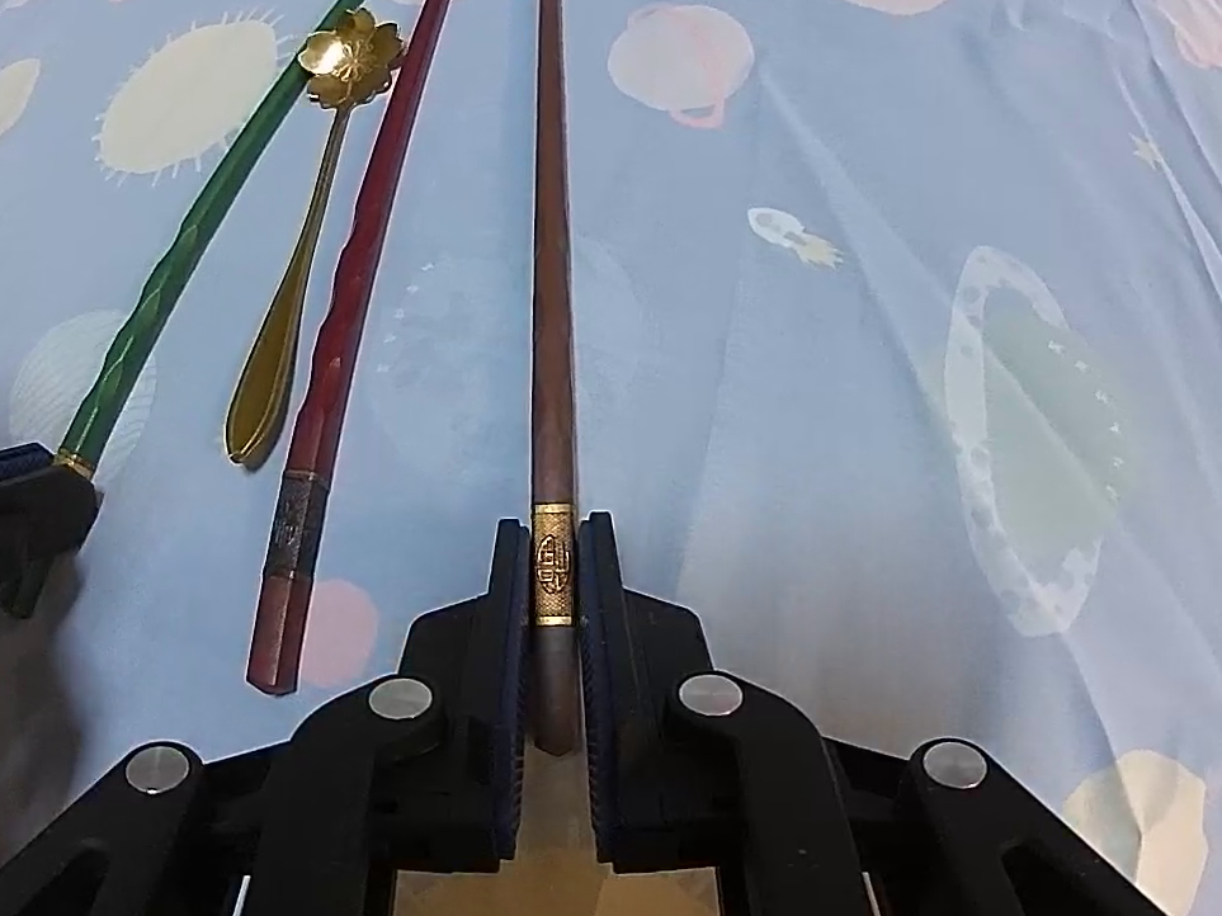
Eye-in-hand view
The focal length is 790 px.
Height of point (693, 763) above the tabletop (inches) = 1.7
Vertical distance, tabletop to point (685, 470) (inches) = 0.0
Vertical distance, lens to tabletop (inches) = 4.9
